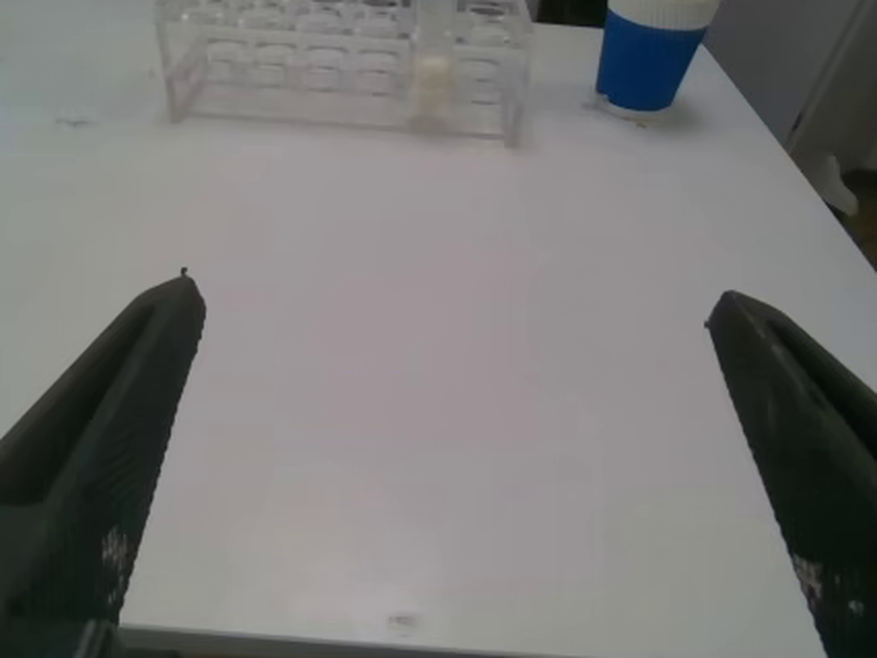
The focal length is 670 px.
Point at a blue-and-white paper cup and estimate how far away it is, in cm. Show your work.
Pixel: (663, 1)
Edge pixels: (603, 33), (697, 47)
Size in pixels = sqrt((697 - 603)**2 + (47 - 33)**2) = 95 px
Physical size ~ 6.4 cm
Depth = focal length * physical size / size in pixels = 670 * 6.4 / 95 = 45.1 cm
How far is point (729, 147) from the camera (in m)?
0.471
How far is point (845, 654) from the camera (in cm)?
7.9
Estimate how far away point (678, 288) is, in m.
0.354
